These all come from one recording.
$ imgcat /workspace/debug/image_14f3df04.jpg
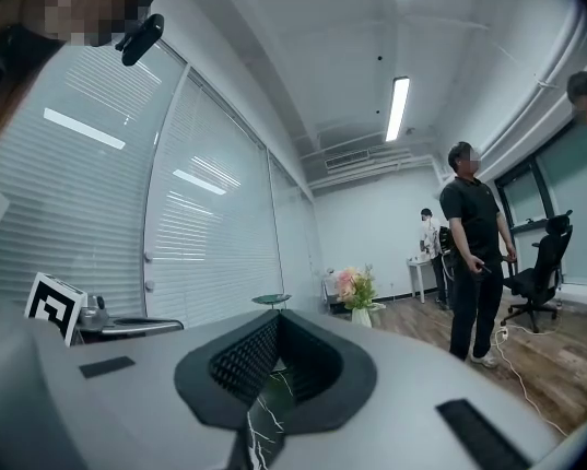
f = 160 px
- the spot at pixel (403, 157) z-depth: 9.6 feet
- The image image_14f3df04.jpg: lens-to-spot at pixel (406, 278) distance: 10.3 feet
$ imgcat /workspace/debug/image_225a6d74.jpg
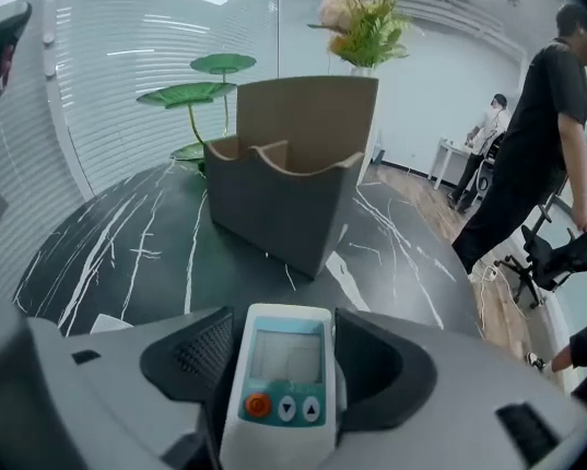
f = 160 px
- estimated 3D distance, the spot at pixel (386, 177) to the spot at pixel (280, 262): 9.5 feet
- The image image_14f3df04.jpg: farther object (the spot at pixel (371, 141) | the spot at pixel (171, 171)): The spot at pixel (371, 141)
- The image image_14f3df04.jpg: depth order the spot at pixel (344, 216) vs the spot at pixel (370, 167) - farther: The spot at pixel (344, 216)
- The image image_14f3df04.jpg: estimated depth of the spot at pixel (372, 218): 11.3 feet
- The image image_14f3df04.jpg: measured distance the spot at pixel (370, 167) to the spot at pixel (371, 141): 2.0 feet
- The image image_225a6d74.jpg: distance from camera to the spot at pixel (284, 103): 0.5 feet
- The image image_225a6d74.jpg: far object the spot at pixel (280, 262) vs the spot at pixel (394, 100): The spot at pixel (394, 100)
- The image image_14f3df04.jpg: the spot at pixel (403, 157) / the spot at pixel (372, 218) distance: 4.7 feet
